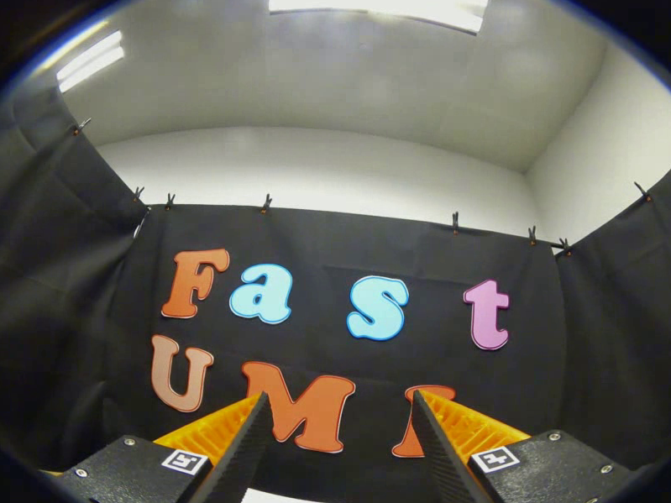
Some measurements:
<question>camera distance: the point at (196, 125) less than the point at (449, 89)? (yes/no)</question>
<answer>No</answer>
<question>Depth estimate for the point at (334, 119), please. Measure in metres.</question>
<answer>2.69 meters</answer>
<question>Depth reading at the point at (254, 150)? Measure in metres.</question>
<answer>2.69 meters</answer>
